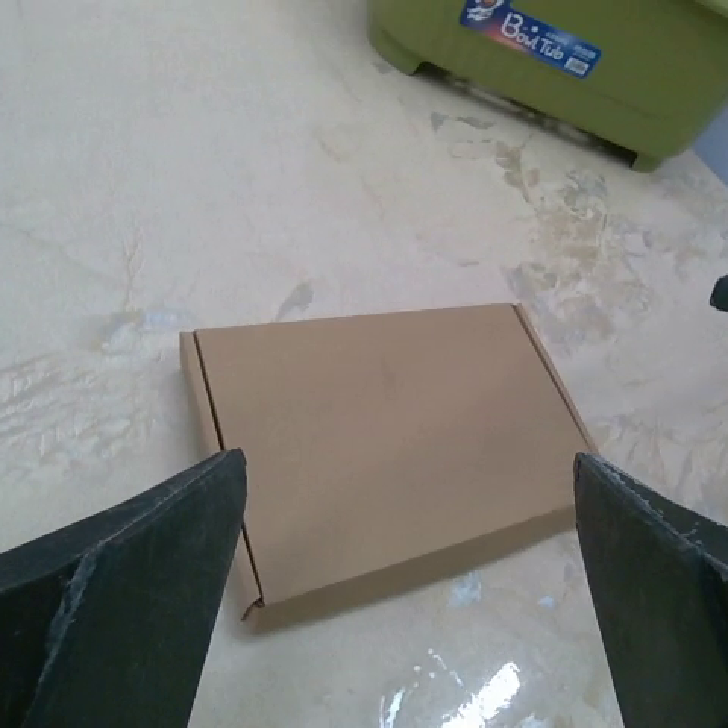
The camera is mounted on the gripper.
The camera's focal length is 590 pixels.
> what's the forward distance to the box at pixel <408, 440> from the fingertips along the gripper's pointing direction
A rough figure will do.
0.09 m
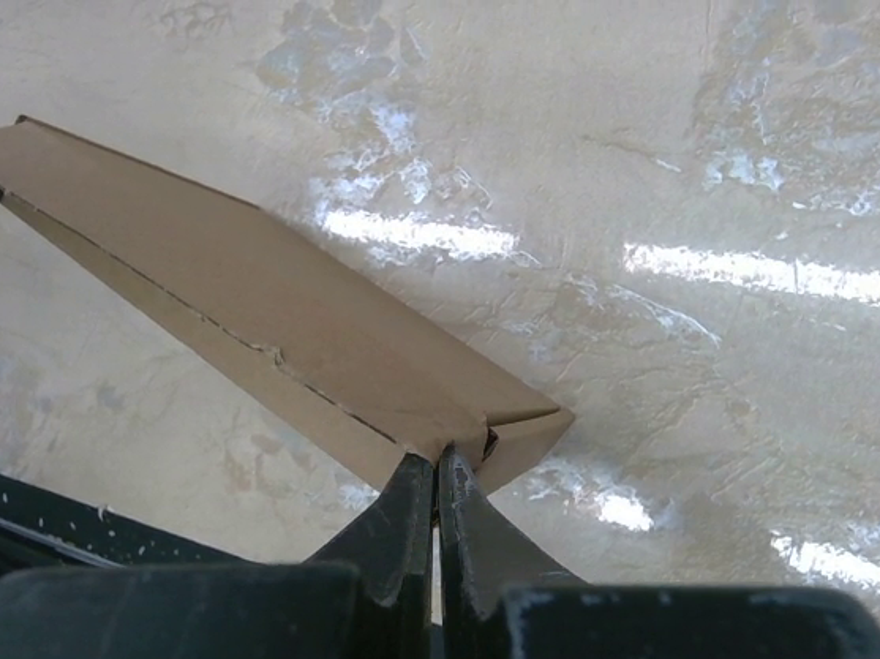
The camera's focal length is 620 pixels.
> what's the forward distance to the thin cardboard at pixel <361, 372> from the fingertips along the gripper's pointing direction
A rough figure will do.
0.04 m
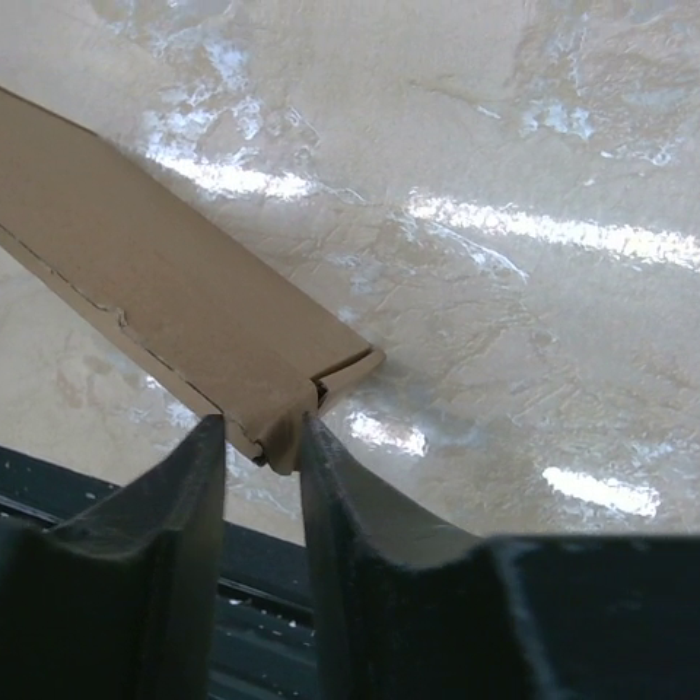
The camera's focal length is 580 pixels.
> what's the forward distance to the thin cardboard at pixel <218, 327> from the fingertips along the gripper's pointing direction
A rough figure will do.
0.03 m
